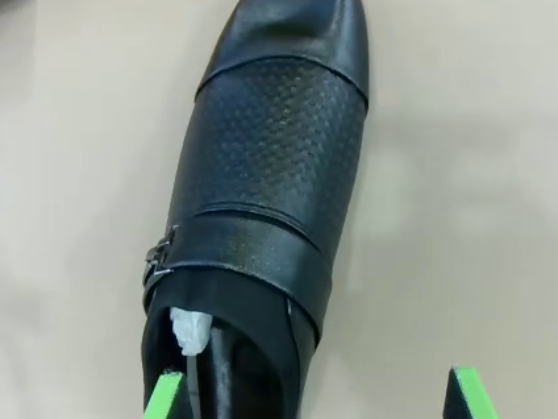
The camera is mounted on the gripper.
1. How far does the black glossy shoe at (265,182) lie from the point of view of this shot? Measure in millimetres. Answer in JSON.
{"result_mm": 187}
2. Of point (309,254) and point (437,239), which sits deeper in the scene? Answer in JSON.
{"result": "point (437,239)"}
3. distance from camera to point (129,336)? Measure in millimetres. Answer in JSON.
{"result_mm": 277}
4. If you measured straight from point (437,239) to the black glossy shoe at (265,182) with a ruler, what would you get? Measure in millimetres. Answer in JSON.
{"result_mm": 106}
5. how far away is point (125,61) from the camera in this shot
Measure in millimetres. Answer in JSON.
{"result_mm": 262}
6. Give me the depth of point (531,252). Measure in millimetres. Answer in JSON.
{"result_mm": 231}
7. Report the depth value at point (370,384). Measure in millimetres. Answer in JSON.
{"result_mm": 253}
